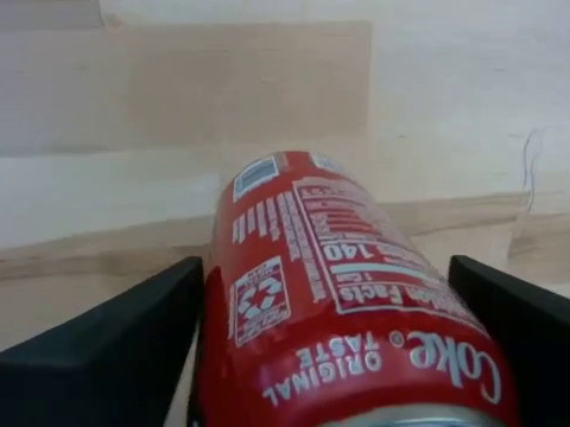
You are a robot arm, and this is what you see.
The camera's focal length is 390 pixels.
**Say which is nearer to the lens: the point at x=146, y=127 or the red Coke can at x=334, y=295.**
The red Coke can at x=334, y=295.

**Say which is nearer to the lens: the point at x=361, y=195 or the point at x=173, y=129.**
The point at x=361, y=195.

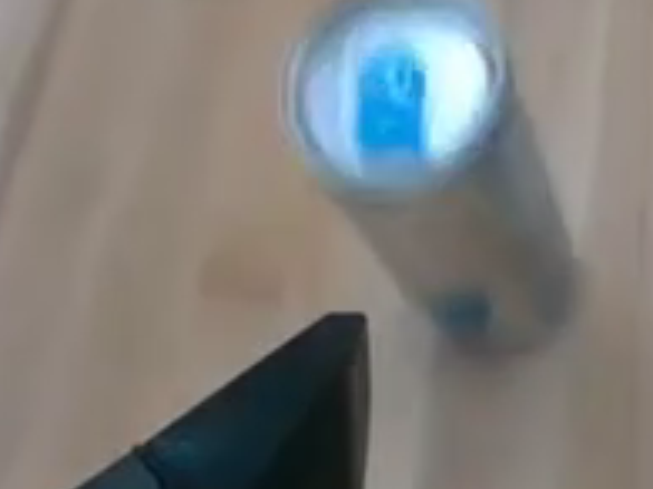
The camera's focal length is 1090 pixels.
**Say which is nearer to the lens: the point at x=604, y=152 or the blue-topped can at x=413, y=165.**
The blue-topped can at x=413, y=165.

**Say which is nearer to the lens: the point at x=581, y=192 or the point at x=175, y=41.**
The point at x=581, y=192.

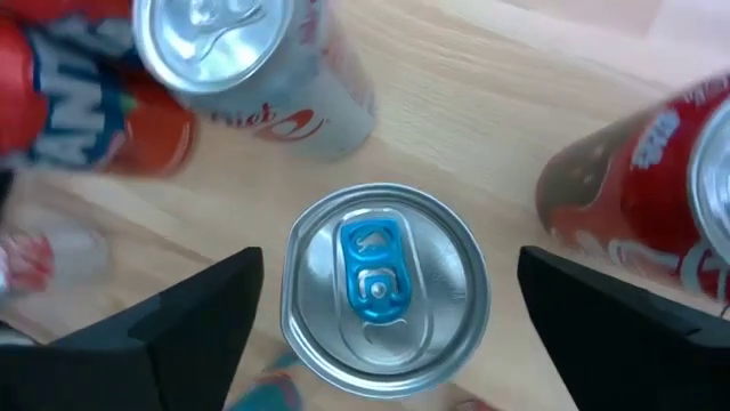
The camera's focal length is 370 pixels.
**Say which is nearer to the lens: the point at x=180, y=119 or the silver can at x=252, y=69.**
The silver can at x=252, y=69.

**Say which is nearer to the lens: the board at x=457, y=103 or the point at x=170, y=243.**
The board at x=457, y=103.

